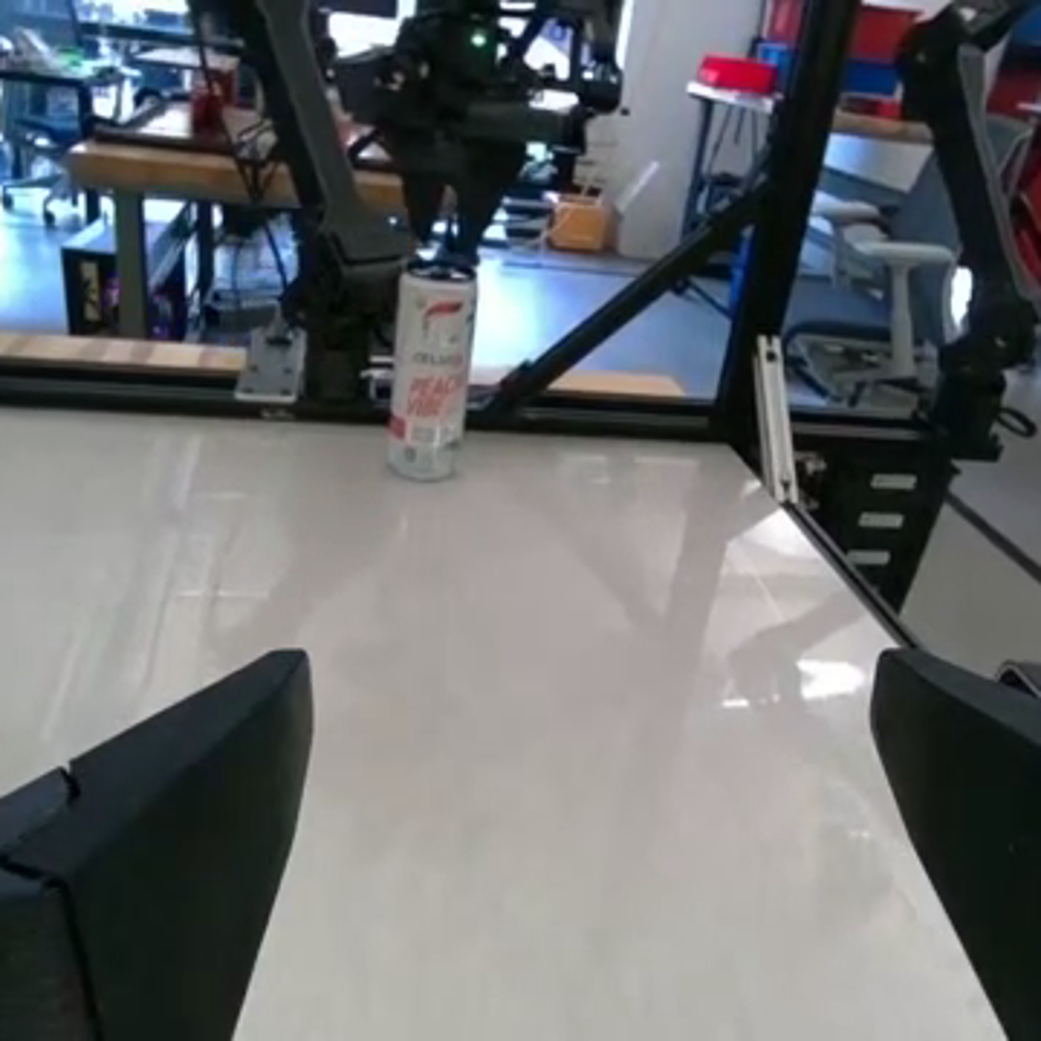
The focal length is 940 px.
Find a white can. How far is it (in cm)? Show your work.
Pixel: (432, 357)
Endpoints: (422, 479), (440, 263)
Size in pixels = sqrt((440 - 422)^2 + (479 - 263)^2) = 217 px
Real size: about 16.9 cm
Distance = focal length * real size / size in pixels = 940 * 16.9 / 217 = 73.2 cm
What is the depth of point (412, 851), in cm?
41.6
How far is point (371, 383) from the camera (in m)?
0.841
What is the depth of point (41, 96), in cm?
363.1
